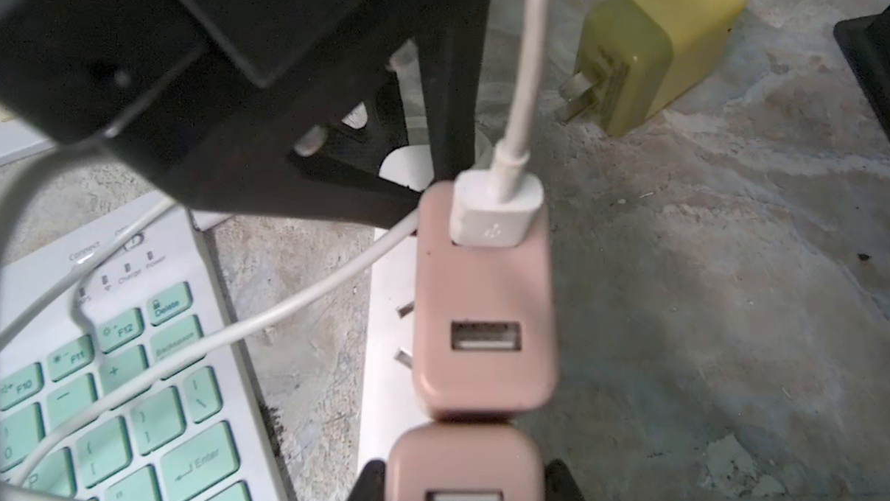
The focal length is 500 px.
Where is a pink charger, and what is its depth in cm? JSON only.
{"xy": [485, 332], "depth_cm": 8.8}
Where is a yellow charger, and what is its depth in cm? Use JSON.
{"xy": [659, 40], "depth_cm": 14.5}
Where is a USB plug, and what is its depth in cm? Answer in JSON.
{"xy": [494, 216], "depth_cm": 8.6}
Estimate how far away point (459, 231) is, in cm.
9.0
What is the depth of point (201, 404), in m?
0.150
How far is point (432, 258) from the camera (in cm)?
9.2
